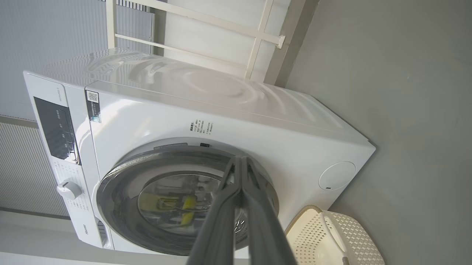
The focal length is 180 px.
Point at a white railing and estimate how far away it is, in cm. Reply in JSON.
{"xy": [258, 33], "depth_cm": 97.2}
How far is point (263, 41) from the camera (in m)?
1.040
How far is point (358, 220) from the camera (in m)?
0.489
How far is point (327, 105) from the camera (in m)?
0.683
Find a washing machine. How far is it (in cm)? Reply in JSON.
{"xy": [148, 118], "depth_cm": 35.6}
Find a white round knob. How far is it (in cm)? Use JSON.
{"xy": [69, 190], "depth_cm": 42.7}
